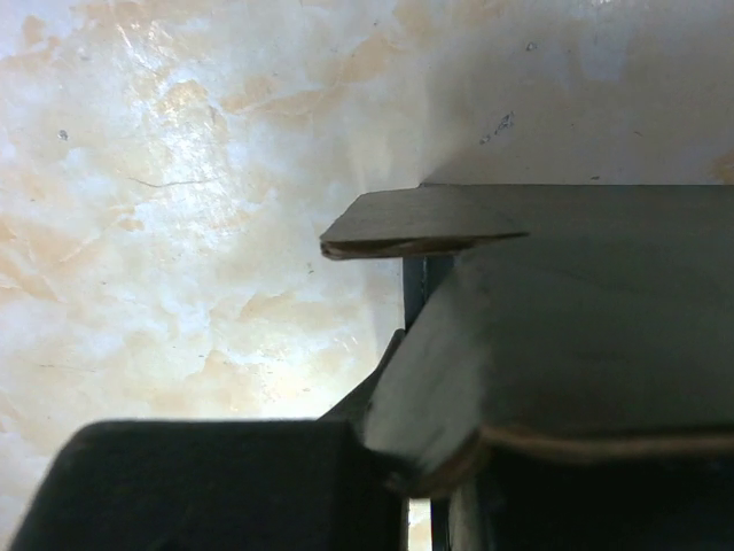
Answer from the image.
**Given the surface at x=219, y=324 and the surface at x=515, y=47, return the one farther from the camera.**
surface at x=219, y=324

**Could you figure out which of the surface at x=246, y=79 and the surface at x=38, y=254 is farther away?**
surface at x=38, y=254

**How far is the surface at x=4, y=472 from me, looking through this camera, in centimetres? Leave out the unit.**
23.2

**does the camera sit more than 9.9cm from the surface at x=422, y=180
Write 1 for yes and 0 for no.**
1

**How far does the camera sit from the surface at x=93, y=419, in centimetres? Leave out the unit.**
21.1

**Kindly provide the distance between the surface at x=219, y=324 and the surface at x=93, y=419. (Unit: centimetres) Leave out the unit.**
7.7

